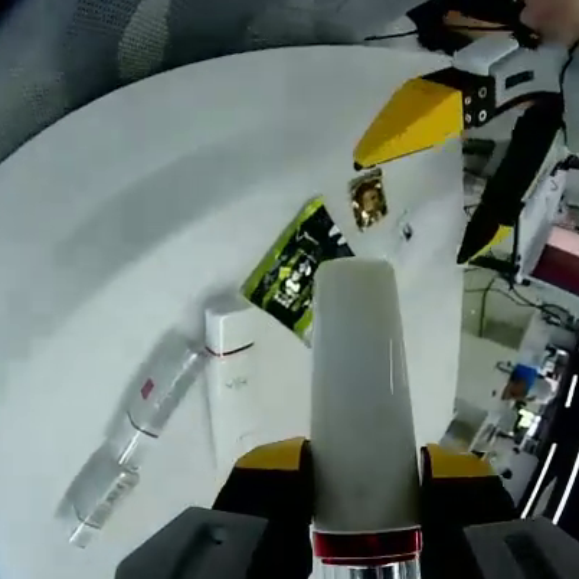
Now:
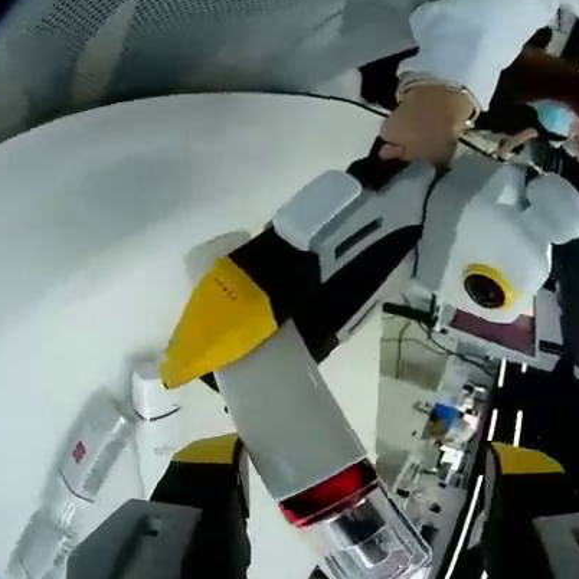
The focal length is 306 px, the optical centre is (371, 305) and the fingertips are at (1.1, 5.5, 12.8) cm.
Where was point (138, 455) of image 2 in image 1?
[208, 390]
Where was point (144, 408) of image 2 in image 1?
[218, 342]
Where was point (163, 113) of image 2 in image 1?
[220, 73]
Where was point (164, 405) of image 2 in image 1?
[240, 338]
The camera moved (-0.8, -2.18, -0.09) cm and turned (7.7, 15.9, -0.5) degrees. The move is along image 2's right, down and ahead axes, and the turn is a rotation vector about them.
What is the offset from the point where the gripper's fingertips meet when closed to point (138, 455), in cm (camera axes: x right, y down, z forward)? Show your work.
Match in image 1: (208, 390)
Lens distortion: too large to triangulate
Depth ≈ 17.6 cm
Right of the camera ≈ -19.5 cm
Down from the camera ≈ 12.6 cm
Offset = (right, down, depth) − fingertips = (-19.5, 12.6, 17.6) − (1.1, 5.5, 12.8) = (-20.6, 7.1, 4.8) cm
If I closed now, would that point be between the fingertips? no
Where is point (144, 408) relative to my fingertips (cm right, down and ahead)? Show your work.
Match in image 1: (218, 342)
Lens distortion: too large to triangulate
Depth ≈ 17.1 cm
Right of the camera ≈ -16.9 cm
Down from the camera ≈ 7.6 cm
Offset = (right, down, depth) − fingertips = (-16.9, 7.6, 17.1) − (1.1, 5.5, 12.8) = (-18.0, 2.1, 4.3) cm
If I closed now, would that point be between the fingertips? no
